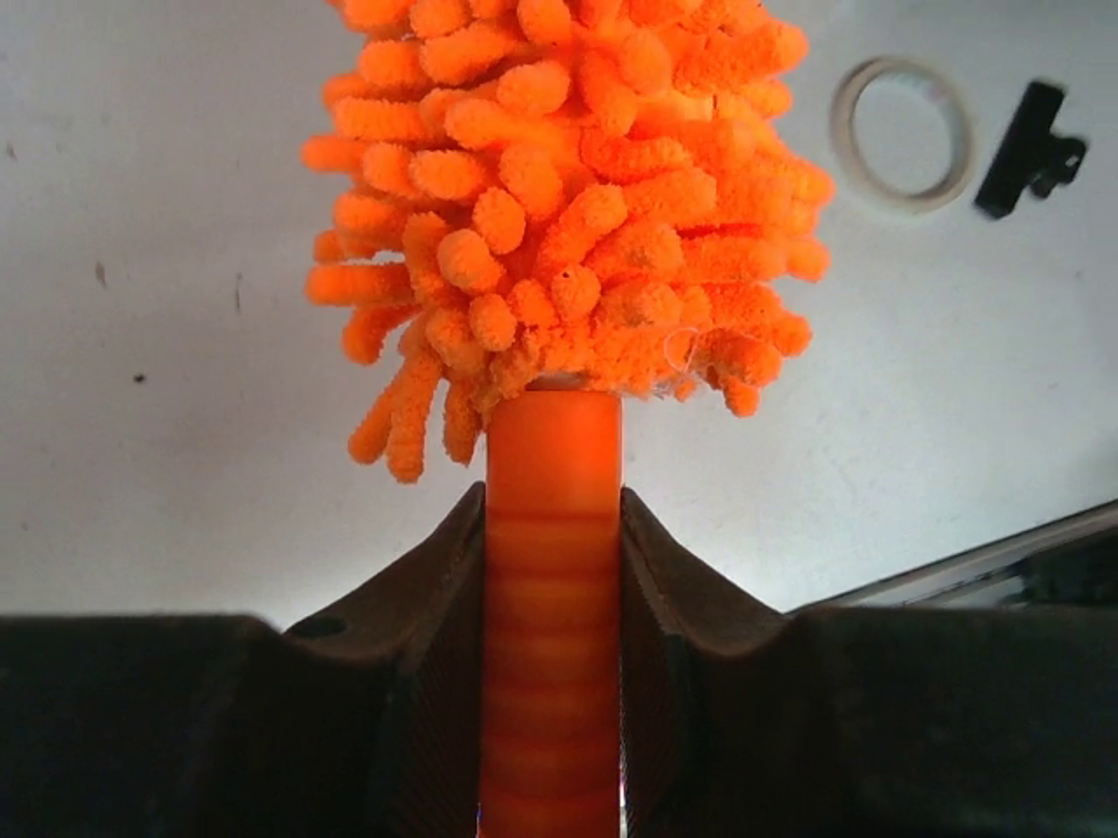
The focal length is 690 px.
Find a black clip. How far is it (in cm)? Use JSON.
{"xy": [1042, 161], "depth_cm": 41.5}
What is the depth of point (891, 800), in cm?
3.2
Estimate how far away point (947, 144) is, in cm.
41.1
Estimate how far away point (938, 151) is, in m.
0.408
